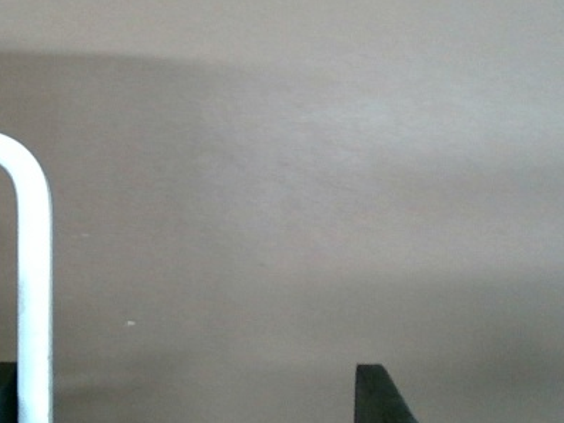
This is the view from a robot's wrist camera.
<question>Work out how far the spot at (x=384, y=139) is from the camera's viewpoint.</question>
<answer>32.7 cm</answer>
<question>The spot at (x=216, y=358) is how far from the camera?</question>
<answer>29.7 cm</answer>
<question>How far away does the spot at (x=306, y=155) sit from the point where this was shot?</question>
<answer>31.4 cm</answer>
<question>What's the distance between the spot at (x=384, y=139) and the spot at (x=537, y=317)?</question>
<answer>14.3 cm</answer>
